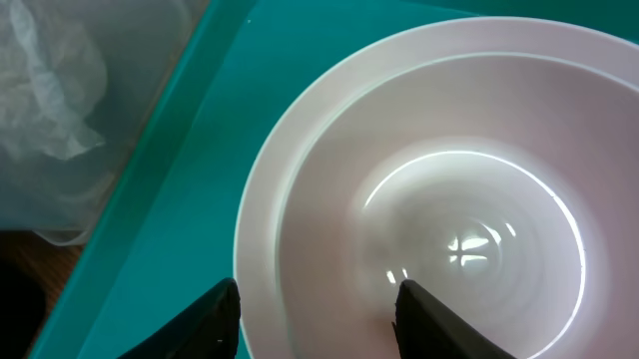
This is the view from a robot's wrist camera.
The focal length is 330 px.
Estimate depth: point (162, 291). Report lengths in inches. 6.7 inches.
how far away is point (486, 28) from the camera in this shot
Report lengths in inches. 5.4 inches.
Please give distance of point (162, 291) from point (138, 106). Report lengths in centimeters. 11.1 centimeters.
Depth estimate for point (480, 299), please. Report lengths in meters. 0.129 meters.
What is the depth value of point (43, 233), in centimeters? 19.4 centimeters.
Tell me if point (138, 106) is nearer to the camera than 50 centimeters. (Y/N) Y.
